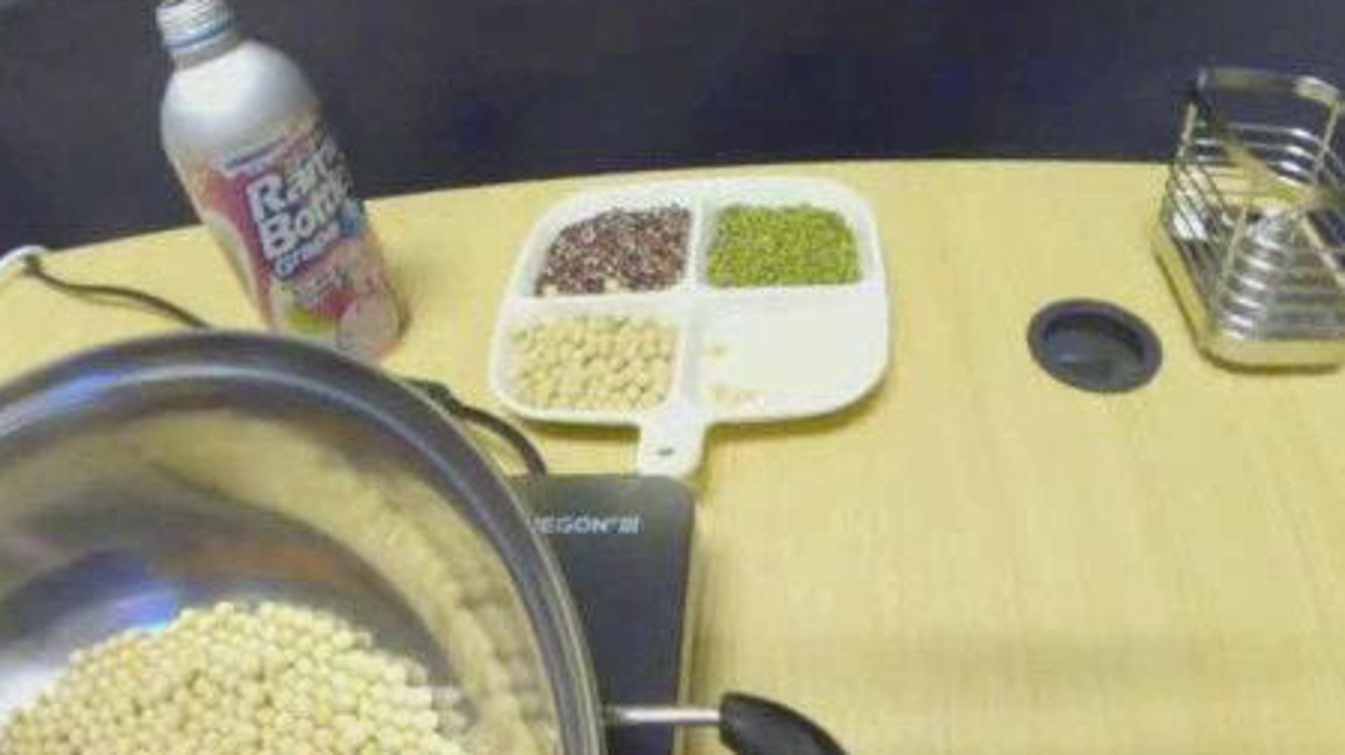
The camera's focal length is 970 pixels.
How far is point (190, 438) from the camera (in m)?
0.23
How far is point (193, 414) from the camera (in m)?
0.23
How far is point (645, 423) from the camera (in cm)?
35.0
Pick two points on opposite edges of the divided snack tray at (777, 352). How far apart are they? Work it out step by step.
Actual size ≈ 16.5 cm
Edge pixels: (495, 326), (888, 326)
Apparent size = 888 - 495 = 393 px
